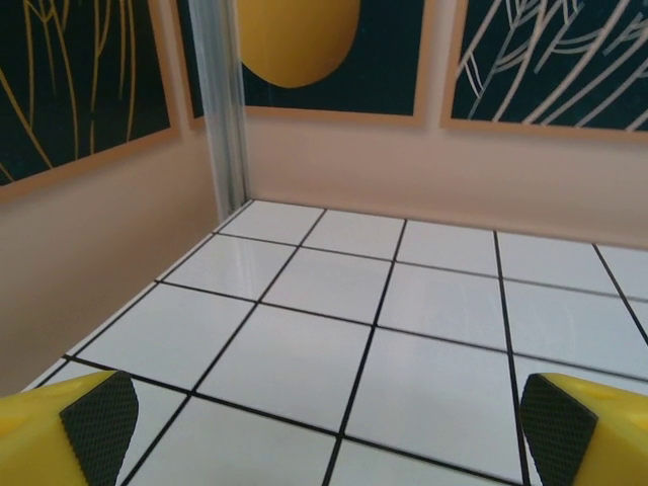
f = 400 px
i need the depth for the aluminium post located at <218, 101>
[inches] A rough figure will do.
19 inches
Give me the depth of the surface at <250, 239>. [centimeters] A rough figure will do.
44 centimeters
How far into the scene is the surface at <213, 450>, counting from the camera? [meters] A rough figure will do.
0.22 meters
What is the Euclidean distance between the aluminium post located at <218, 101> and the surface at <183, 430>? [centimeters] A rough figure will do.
38 centimeters
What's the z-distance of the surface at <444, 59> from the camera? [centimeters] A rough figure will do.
42 centimeters
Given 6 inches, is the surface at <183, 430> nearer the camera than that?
no
